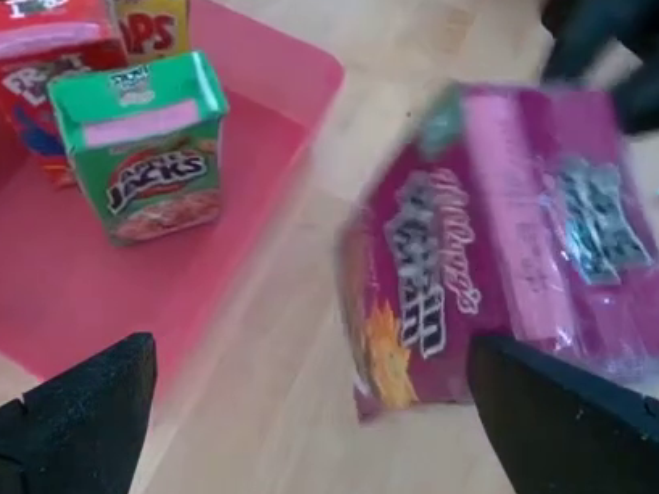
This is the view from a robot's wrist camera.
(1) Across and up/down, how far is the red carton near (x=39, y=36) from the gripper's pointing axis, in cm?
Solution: The alignment correction needed for the red carton near (x=39, y=36) in the gripper frame is 11.7 centimeters left and 7.1 centimeters up.
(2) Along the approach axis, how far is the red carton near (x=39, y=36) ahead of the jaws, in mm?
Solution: 173 millimeters or so.
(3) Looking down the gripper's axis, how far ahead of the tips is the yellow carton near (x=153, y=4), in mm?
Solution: About 229 millimeters.
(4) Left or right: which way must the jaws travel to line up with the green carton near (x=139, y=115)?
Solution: Left!
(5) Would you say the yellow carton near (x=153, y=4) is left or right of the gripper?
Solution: Left, that's it.
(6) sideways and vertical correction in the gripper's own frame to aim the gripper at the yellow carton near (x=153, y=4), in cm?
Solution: It's 7.1 centimeters left and 9.0 centimeters up in the gripper's frame.
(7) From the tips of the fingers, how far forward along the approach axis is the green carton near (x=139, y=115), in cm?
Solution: Around 15.4 centimeters forward.
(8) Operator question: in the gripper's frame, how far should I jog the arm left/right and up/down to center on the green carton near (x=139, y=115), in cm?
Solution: In the end effector's frame, pointing the fingers straight at the green carton near (x=139, y=115) calls for a shift of 6.7 centimeters left and 3.5 centimeters up.
